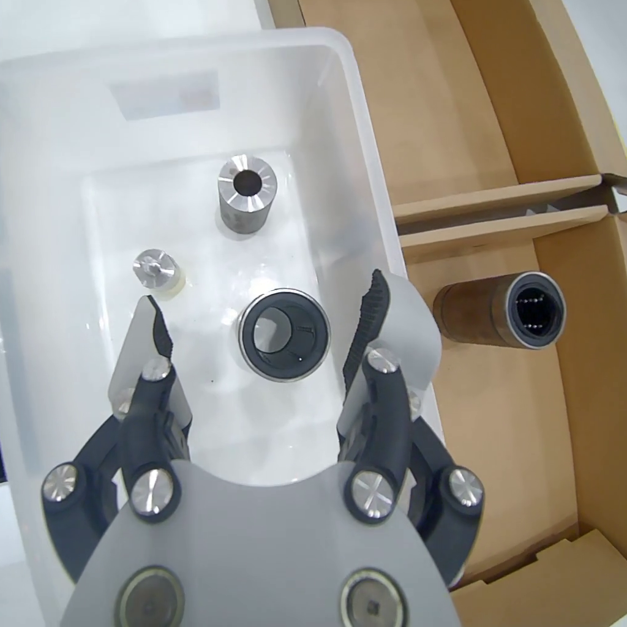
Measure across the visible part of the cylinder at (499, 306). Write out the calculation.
Real size: about 4.7 cm
Edges: (499, 276), (499, 345)
Apparent size = 345 - 276 = 69 px
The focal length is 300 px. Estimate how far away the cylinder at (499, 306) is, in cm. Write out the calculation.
Distance from the camera = focal length * real size / apparent size = 300 * 4.7 / 69 = 20.4 cm
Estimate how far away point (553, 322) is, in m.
0.185
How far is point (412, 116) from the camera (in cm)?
26.3
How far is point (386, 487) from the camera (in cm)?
5.7
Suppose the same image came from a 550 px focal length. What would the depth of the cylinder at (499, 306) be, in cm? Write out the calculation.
Distance from the camera = focal length * real size / apparent size = 550 * 4.7 / 69 = 37.5 cm
